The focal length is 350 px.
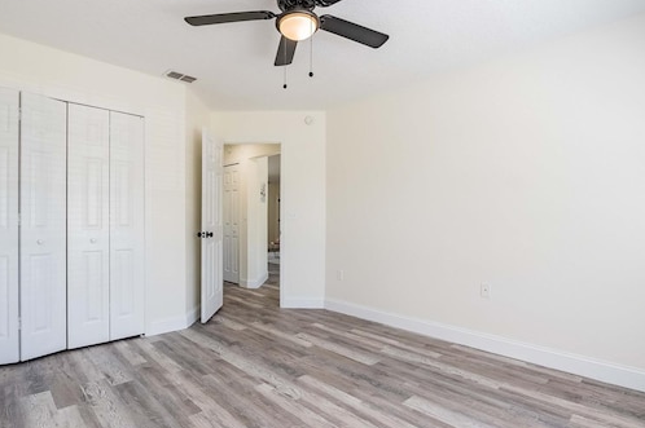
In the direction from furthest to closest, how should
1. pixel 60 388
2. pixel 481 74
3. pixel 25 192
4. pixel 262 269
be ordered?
pixel 262 269
pixel 481 74
pixel 25 192
pixel 60 388

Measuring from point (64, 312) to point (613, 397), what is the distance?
401 cm

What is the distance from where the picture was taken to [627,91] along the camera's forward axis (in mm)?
2513

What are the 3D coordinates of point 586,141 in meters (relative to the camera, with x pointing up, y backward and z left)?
(0.52, -2.65, -1.89)

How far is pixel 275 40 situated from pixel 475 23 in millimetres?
1416

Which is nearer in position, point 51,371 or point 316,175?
point 51,371

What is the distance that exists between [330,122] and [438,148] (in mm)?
1456

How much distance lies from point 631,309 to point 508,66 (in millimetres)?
2020

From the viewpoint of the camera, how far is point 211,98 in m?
3.88

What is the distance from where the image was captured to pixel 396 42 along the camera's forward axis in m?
2.73

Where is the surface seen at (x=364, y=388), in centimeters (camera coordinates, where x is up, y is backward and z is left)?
(-117, -232, -28)

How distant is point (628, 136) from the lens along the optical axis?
2.50 metres

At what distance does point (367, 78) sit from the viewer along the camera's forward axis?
3.41m

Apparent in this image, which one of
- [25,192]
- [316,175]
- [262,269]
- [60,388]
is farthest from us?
[262,269]

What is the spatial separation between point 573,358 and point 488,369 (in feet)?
1.96

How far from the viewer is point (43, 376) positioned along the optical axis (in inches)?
92.0

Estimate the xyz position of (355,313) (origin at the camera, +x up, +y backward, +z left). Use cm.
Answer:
(-115, -404, -37)

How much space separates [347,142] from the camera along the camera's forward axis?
4.21 meters

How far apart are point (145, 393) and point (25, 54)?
8.76 ft

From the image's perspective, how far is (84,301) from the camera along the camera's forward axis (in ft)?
9.43

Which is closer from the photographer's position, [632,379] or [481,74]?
[632,379]

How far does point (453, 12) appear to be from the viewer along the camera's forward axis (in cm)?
237

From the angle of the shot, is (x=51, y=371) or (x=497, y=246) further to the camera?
(x=497, y=246)
